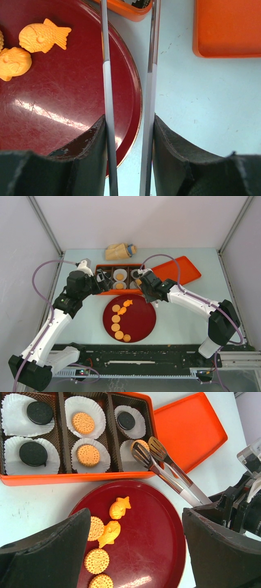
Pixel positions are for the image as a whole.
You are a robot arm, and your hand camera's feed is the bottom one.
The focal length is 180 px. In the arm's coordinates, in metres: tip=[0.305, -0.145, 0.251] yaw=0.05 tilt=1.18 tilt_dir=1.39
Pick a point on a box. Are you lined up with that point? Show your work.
Box: at (74, 478)
Going straight down, the gripper lands at: (79, 525)
Offset right in the image ≈ -0.025 m
Offset up in the image ≈ 0.082 m
Image right, in the arm's axes = (cos(yaw), sin(yaw)) = (cos(0.05), sin(0.05)) = (0.999, 0.050)
Image up, in the arm's axes = (-sin(yaw), cos(yaw)) = (-0.050, 0.999)
Move = offset right * image right + offset up * image up = -0.025 * (0.999, 0.050) + 0.082 * (-0.050, 0.999) = (-0.029, 0.081) m
Goal = tip + move = (0.305, -0.145) + (-0.029, 0.081) = (0.276, -0.064) m
Length of the move = sqrt((-0.029)^2 + 0.081^2) = 0.086 m
Lined up (within 0.02 m)? 0.086 >= 0.02, so no
